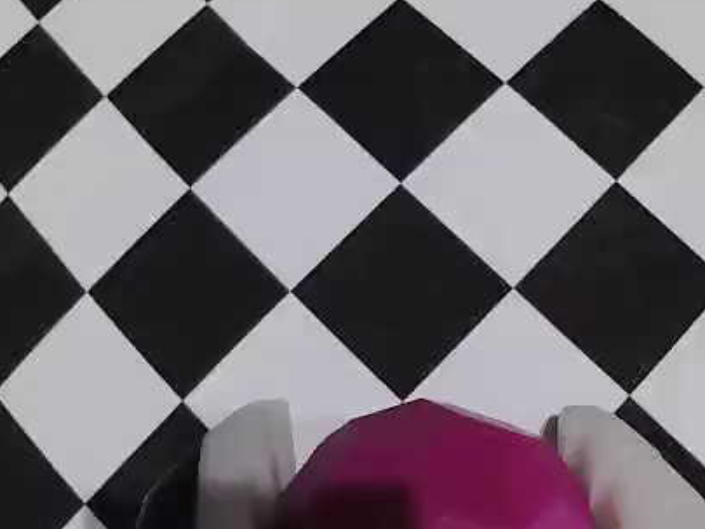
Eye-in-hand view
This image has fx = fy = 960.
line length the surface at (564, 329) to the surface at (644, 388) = 13 mm.
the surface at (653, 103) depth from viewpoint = 124 mm.
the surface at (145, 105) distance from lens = 132 mm.
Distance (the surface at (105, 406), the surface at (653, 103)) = 85 mm.
